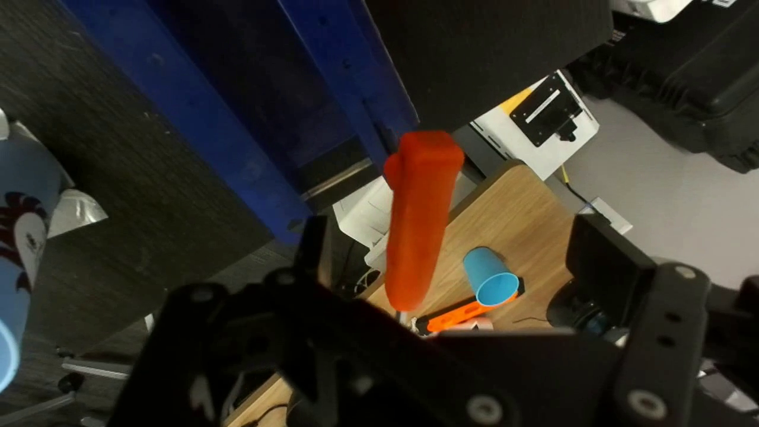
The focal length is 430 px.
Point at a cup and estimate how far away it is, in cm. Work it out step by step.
Location: (494, 282)
Endpoints: (465, 256), (507, 299)
Span in the image = √((507 - 465)² + (299 - 256)²) = 60 px
Actual span ≈ 10.4 cm
Depth = focal length × actual span / span in the image = 430 × 10.4 / 60 = 74.5 cm
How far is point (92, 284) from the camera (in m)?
0.33
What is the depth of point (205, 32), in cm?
24.2
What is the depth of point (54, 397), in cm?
173.8
